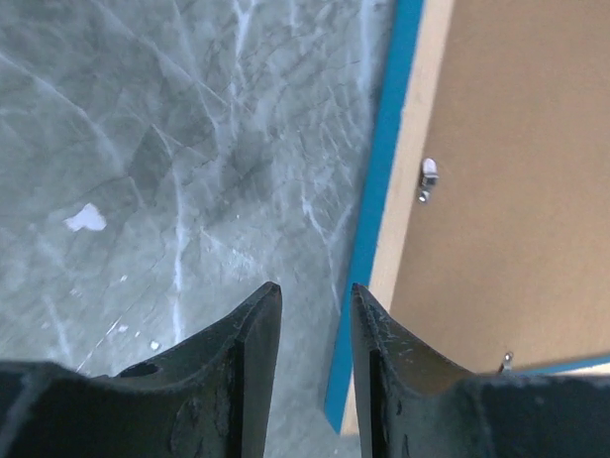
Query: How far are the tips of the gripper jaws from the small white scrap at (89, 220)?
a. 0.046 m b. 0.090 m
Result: b
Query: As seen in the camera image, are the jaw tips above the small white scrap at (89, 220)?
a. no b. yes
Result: a
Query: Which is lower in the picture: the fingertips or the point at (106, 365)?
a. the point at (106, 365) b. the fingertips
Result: a
